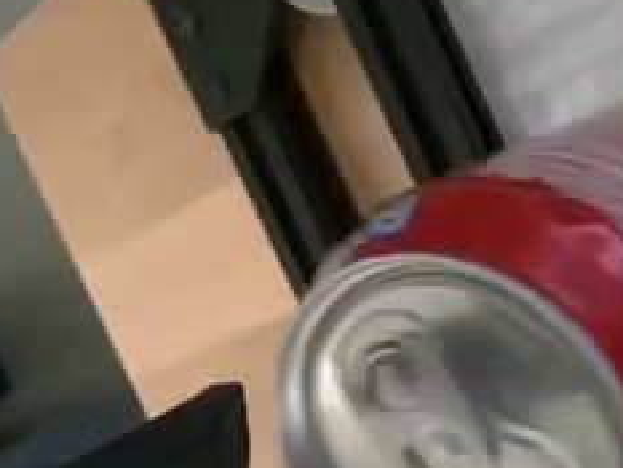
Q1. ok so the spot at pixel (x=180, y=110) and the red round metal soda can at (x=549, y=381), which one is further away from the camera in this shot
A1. the spot at pixel (x=180, y=110)

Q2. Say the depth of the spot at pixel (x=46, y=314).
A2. ~1.796 meters

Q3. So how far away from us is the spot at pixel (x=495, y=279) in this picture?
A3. ~0.102 meters

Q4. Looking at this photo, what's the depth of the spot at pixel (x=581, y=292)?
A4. ~0.099 meters

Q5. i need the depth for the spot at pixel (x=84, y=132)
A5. ~0.315 meters

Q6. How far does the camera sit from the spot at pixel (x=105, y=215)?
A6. ~0.320 meters

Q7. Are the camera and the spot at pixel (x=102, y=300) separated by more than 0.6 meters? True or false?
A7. false

